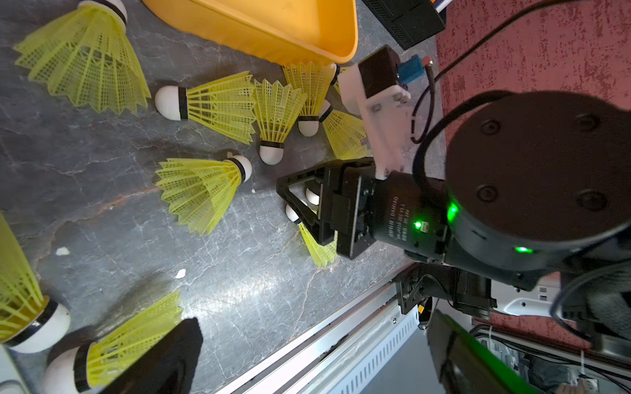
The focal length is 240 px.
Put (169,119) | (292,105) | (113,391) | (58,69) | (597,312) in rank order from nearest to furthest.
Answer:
(113,391) → (597,312) → (58,69) → (169,119) → (292,105)

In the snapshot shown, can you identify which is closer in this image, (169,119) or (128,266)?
(128,266)

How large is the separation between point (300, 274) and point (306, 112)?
0.630 ft

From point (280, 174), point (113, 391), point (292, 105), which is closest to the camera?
point (113, 391)

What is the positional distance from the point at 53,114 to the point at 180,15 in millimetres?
115

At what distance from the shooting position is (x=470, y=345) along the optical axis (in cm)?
7.5

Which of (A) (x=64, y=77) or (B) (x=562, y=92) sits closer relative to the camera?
(B) (x=562, y=92)

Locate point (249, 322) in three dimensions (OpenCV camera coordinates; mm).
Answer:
(-70, 126, 258)

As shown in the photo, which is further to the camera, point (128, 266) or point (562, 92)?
point (128, 266)

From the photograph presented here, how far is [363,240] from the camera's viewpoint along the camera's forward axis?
188mm

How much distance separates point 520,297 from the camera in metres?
0.344

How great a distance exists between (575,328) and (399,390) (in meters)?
0.414

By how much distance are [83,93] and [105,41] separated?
0.173 ft

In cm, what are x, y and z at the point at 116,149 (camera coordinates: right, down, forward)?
(-15.8, -3.5, 18.9)

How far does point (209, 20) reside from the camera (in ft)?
0.653

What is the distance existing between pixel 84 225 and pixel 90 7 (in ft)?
0.467

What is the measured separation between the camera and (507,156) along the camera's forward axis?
0.097 metres

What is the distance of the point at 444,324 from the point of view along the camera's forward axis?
86mm

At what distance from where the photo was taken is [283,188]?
24.0 centimetres

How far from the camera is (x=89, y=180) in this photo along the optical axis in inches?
7.00

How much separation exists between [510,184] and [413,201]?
0.255 feet

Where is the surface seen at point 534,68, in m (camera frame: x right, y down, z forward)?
(0.536, -0.295, 0.582)

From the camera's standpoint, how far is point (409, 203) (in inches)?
6.73
